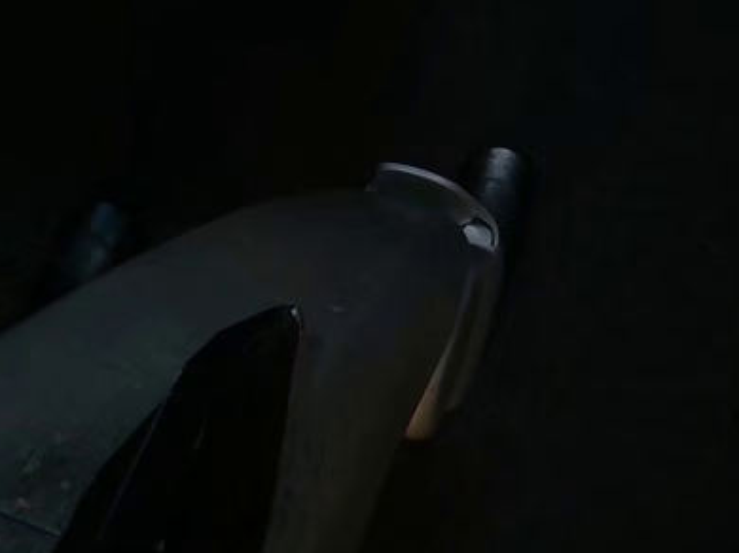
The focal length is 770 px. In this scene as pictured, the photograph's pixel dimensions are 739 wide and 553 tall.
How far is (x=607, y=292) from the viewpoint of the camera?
0.59 metres

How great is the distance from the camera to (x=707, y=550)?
0.62 meters

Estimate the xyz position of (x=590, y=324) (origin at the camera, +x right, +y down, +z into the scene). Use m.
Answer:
(0.178, 0.039, 0.596)

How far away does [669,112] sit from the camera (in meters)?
0.55

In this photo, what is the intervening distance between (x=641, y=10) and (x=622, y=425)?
0.33 meters

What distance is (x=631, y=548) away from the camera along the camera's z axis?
63.2cm

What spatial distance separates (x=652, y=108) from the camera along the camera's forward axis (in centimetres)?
54.9

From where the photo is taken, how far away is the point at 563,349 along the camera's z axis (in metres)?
0.60

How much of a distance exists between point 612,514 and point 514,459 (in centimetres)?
9.4

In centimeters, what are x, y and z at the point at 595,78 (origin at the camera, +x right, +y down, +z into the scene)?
(17.3, -15.0, 55.0)

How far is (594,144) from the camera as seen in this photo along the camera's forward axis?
56.3cm

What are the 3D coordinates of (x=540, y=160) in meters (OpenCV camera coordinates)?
(0.134, -0.090, 0.572)

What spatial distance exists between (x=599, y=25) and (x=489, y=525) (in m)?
0.42

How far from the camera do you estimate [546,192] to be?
0.58 metres

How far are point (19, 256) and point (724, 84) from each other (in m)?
0.59

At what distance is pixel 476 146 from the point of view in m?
0.58

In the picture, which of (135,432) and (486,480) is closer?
(135,432)

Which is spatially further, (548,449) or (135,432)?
(548,449)

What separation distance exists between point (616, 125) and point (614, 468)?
0.922ft

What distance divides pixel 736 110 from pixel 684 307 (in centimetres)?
15.9
